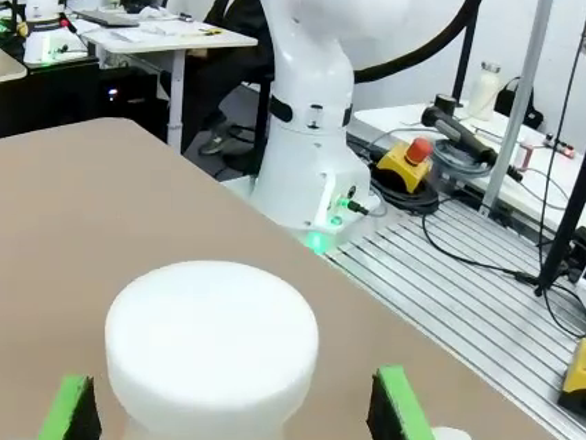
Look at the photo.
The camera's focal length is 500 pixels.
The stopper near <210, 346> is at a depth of 0.11 m.
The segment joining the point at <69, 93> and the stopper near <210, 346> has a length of 1.80 m.
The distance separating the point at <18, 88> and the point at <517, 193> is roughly 1.64 m.
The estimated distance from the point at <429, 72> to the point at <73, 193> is 2.51 m.
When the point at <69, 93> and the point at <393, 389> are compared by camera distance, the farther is the point at <69, 93>.
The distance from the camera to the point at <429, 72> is 2.65 m.
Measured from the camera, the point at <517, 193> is 0.88 m away.
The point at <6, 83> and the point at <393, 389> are 1.90 m apart.
